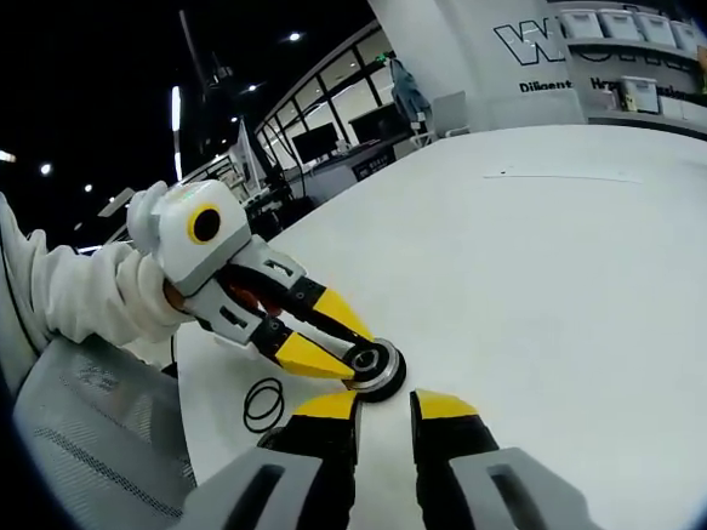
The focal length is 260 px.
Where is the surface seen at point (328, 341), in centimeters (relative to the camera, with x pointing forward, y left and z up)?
(21.8, 2.3, -6.7)

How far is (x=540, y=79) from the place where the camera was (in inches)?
53.73

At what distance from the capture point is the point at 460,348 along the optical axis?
151 millimetres

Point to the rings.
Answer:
(264,404)

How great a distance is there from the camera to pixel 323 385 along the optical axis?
0.18 metres

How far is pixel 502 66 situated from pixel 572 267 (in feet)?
8.29

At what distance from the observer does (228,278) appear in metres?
0.19

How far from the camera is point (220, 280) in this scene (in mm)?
178

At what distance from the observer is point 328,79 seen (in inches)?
133.50

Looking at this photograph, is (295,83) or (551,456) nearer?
(551,456)

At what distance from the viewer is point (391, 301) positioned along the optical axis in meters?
0.23

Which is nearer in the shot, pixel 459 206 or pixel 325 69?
pixel 459 206

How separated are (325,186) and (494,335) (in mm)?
2404

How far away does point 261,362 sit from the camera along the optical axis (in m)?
0.23

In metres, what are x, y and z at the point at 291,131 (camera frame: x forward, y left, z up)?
(4.574, 1.291, 2.668)

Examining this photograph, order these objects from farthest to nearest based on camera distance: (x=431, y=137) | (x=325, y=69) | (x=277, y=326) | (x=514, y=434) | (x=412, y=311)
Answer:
(x=325, y=69), (x=431, y=137), (x=412, y=311), (x=277, y=326), (x=514, y=434)

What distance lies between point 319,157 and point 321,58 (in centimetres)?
194.9

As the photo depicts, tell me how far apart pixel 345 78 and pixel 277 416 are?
14.101ft
